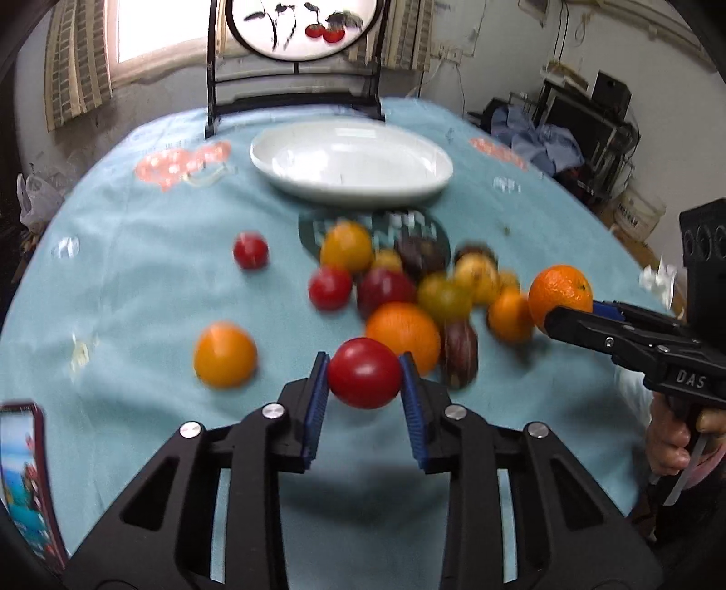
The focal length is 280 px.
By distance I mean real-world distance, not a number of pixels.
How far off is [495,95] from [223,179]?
1.566m

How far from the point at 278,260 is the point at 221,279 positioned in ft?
0.161

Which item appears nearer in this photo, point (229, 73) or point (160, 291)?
point (160, 291)

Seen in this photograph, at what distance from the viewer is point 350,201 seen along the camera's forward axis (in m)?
0.252

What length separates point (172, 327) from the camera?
162mm

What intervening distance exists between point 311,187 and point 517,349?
220 mm

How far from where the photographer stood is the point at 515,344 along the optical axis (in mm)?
190

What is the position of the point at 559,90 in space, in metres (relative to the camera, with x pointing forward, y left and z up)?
(0.956, -1.089, 1.090)

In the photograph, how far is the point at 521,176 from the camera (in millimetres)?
418

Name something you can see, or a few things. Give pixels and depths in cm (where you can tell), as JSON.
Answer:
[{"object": "empty white oval plate", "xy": [351, 163], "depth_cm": 34.4}, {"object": "phone", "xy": [25, 481]}, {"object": "small red tomato", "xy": [249, 249], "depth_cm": 19.6}, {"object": "lone orange fruit", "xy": [225, 355], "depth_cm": 13.2}]

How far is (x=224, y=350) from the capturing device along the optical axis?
0.133 metres

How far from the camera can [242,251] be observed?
0.195 m

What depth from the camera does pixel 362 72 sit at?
46.7 centimetres

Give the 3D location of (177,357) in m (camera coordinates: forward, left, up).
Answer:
(0.149, 0.121, -0.046)

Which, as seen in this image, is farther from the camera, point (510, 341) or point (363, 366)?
point (510, 341)

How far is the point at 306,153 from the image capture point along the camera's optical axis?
35.2cm

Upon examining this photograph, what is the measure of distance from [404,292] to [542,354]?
128 millimetres

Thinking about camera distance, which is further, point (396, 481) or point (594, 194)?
point (594, 194)
